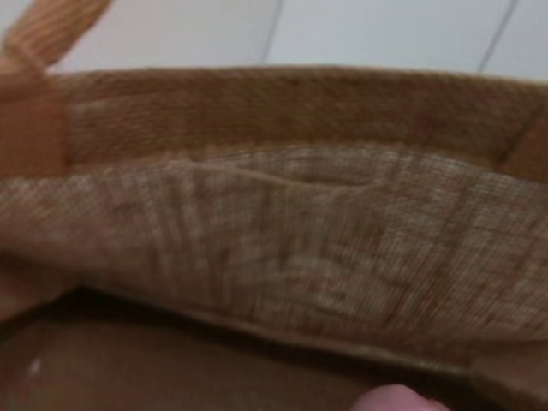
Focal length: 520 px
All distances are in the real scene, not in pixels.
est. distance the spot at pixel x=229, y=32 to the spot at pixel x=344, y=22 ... 10.4 centimeters.
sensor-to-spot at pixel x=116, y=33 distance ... 45.0 centimeters.
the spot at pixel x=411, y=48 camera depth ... 46.2 centimeters.
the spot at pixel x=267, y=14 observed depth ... 46.9 centimeters.
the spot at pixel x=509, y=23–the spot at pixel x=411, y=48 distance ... 8.1 centimeters.
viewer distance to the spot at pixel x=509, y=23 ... 44.2 centimeters.
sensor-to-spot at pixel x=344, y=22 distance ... 46.3 centimeters.
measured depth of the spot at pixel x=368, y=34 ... 46.4 centimeters.
